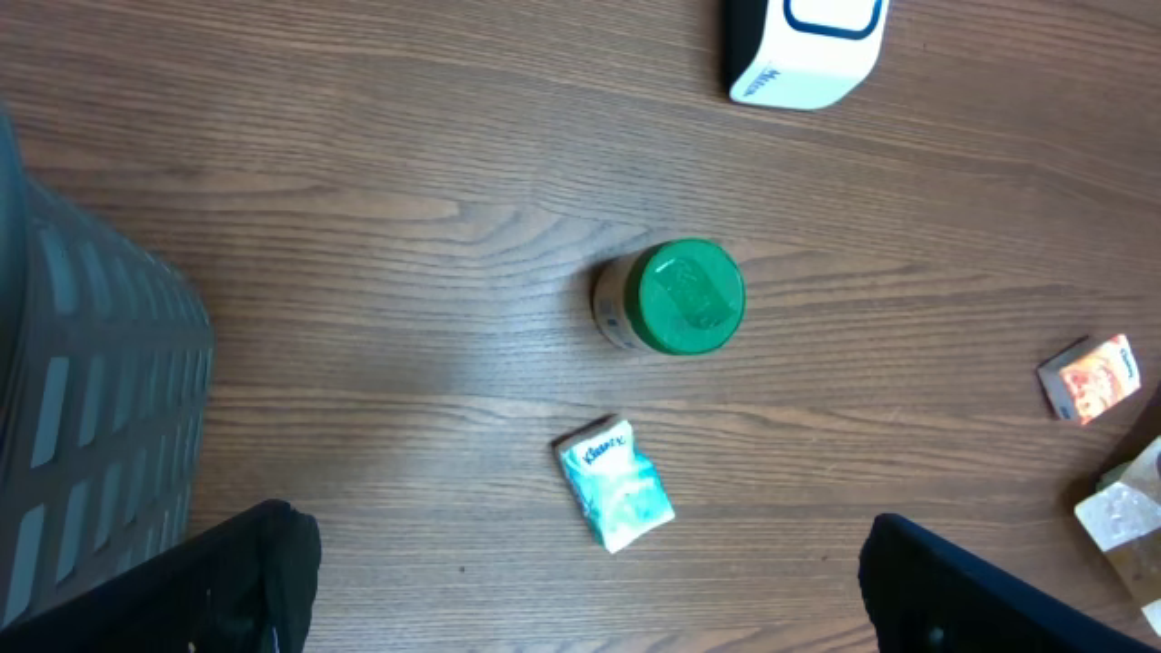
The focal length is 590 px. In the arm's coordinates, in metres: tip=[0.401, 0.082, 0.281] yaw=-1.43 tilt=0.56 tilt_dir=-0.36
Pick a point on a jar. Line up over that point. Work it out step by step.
Jar: at (672, 289)
Going straight down, the gripper lands at: (448, 392)
Error right in the image ≈ 0.112 m
Error up in the image ≈ 0.061 m
Image right, in the arm's axes = (cos(yaw), sin(yaw)) = (cos(-1.43), sin(-1.43)) = (0.140, -0.990)
Image up, in the arm's axes = (-sin(yaw), cos(yaw)) = (0.990, 0.140)
Move = error right · image right + error up · image up = 0.112 · (0.140, -0.990) + 0.061 · (0.990, 0.140) = (0.076, -0.102) m
Goal = tip + move = (0.401, 0.082) + (0.076, -0.102) = (0.477, -0.020) m
Length of the move = √(0.076² + (-0.102)²) = 0.127 m
Lined up to begin with (within 0.02 m)? 0.127 ≥ 0.02, so no
